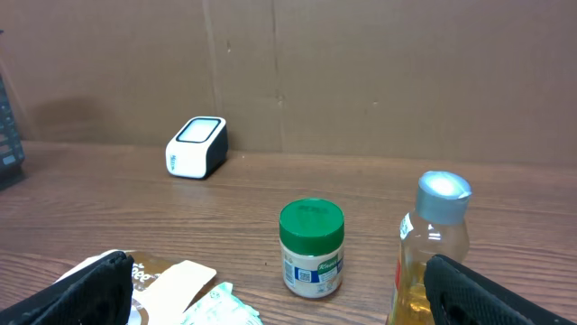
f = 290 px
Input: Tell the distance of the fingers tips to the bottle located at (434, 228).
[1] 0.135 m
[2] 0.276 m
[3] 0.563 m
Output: [1]
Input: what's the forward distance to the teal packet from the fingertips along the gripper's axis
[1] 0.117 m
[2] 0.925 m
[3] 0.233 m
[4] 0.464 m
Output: [1]
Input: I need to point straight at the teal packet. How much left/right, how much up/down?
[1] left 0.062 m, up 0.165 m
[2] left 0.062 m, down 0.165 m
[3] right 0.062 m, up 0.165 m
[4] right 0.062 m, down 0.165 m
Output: [2]
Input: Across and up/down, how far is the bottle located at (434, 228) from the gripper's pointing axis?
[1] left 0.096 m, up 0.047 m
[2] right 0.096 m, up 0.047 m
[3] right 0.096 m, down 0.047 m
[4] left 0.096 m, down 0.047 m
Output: [3]
